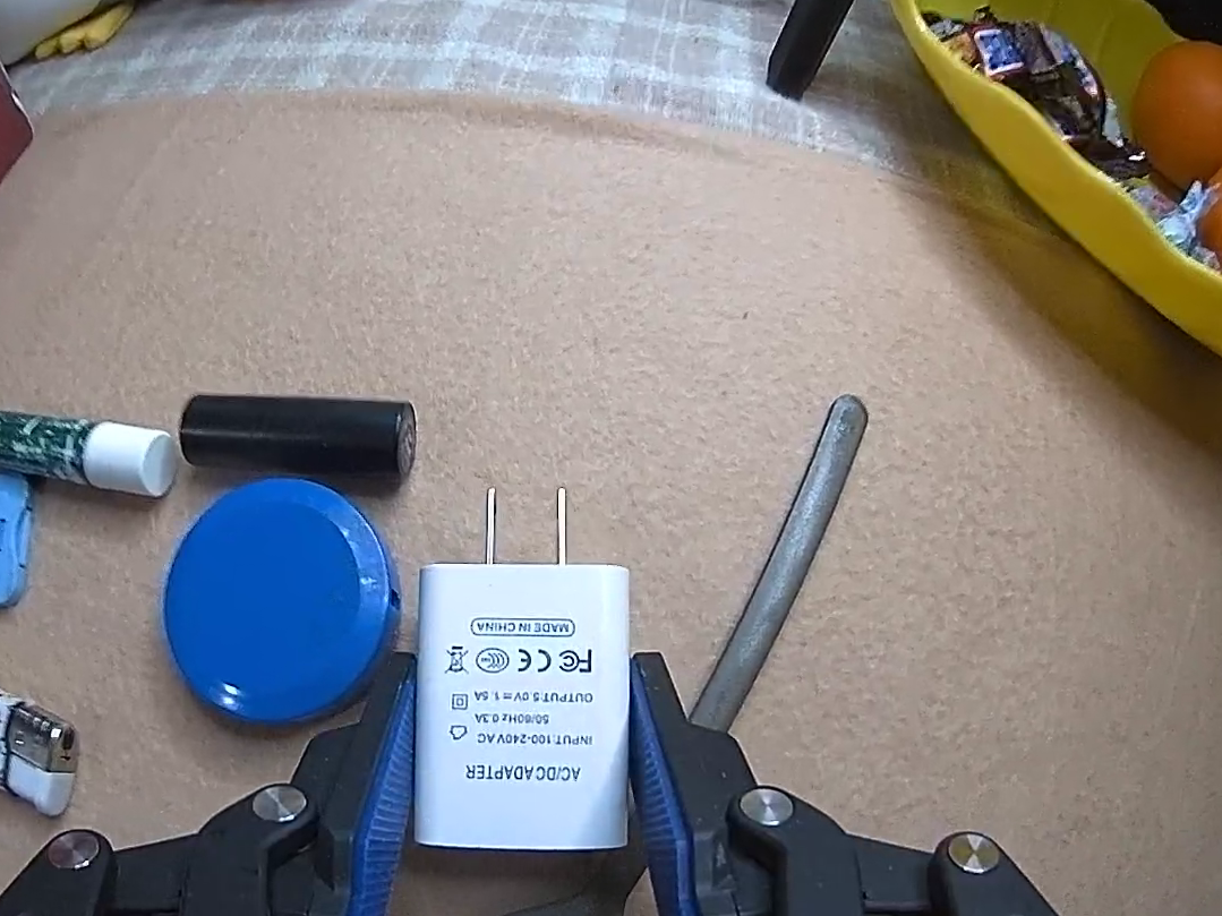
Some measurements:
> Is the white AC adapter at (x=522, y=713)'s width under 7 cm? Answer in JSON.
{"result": true}
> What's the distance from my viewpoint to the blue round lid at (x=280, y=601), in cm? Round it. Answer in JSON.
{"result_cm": 13}
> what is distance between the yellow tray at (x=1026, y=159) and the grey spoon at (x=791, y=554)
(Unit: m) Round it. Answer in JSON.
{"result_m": 0.14}
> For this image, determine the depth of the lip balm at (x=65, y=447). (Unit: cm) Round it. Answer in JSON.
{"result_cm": 14}
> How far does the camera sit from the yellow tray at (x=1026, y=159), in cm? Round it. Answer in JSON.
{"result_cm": 14}
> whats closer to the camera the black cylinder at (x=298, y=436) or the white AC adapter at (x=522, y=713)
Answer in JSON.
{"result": "white AC adapter"}
